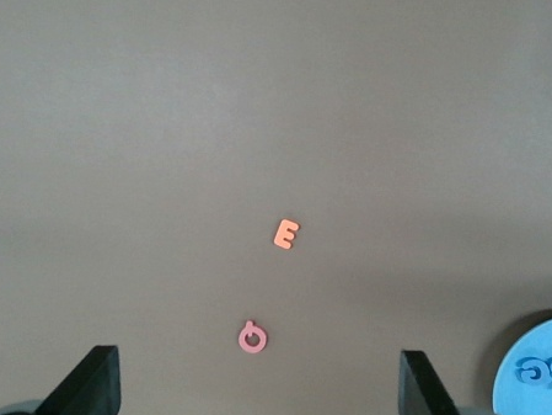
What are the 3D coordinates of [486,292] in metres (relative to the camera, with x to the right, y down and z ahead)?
(0.245, 0.099, 0.550)

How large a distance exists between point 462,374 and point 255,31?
0.469 m

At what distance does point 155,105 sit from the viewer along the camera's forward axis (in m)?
0.556

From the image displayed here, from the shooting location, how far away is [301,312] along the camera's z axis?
0.570 m

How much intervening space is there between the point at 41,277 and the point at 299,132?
1.184ft

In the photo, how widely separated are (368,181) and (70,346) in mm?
416

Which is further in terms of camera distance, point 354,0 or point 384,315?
point 384,315

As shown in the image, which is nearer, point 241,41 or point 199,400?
point 241,41

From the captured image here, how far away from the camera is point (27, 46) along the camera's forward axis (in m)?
0.560

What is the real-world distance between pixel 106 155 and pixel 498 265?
1.564 ft

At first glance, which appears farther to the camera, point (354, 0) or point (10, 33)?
point (10, 33)

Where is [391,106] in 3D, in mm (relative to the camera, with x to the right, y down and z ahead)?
(132, -115, 534)

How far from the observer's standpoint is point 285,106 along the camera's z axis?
544 millimetres

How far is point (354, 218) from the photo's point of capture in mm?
552

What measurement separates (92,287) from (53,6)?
0.335 meters

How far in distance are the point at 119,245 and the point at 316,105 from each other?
28.7 centimetres

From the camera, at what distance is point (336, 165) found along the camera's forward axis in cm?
54.7

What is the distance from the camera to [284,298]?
0.570 m

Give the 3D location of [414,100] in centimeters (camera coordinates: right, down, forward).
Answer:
(15.8, -12.1, 53.1)

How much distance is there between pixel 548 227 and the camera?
535mm

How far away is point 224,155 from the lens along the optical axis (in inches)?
21.91
